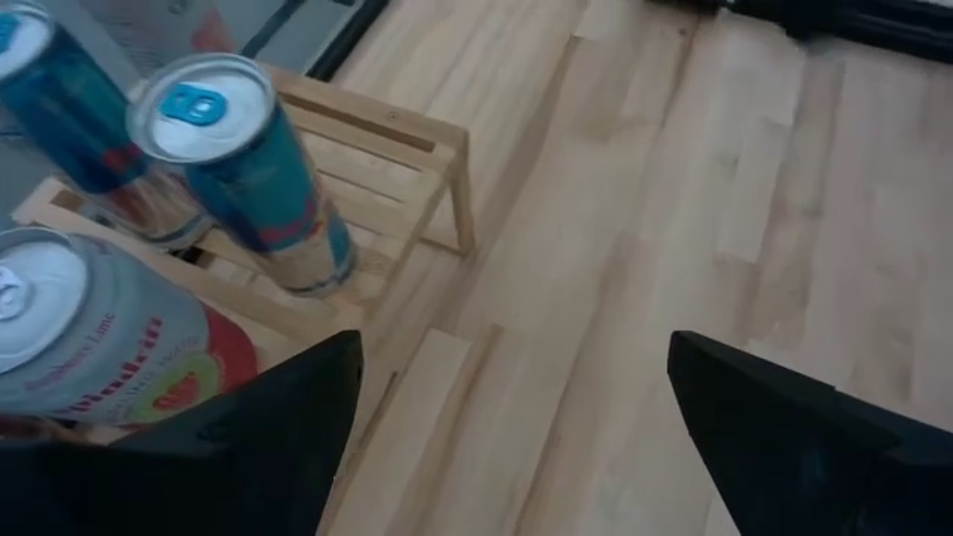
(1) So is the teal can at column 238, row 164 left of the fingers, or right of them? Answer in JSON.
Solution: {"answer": "left"}
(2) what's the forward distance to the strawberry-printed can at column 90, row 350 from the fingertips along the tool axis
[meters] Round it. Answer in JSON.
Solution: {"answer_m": 0.05}
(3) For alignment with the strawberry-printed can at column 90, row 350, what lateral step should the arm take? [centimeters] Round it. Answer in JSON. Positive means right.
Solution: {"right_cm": -14}
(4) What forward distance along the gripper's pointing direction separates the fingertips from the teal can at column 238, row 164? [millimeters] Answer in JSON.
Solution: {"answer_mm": 86}
